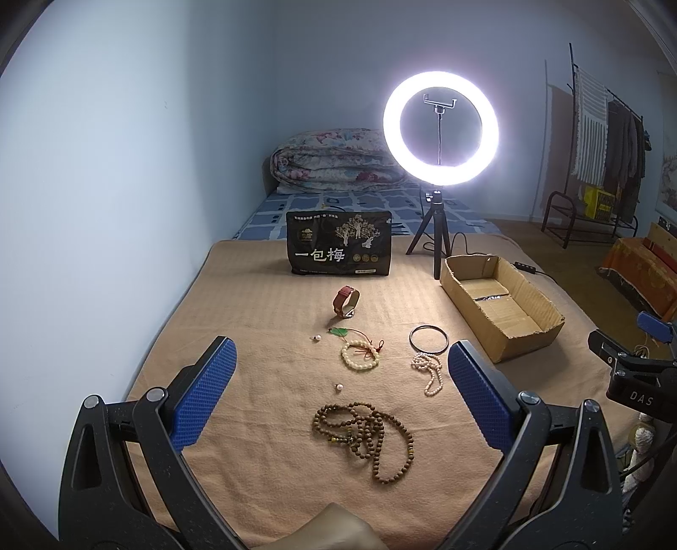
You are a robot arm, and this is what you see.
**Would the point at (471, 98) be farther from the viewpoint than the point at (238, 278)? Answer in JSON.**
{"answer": false}

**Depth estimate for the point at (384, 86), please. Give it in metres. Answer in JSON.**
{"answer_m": 1.394}

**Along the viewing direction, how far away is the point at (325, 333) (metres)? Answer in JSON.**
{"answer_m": 0.446}

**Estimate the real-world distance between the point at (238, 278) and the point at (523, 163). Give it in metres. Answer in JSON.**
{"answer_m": 2.267}

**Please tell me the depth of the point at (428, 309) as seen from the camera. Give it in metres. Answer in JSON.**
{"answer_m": 0.493}

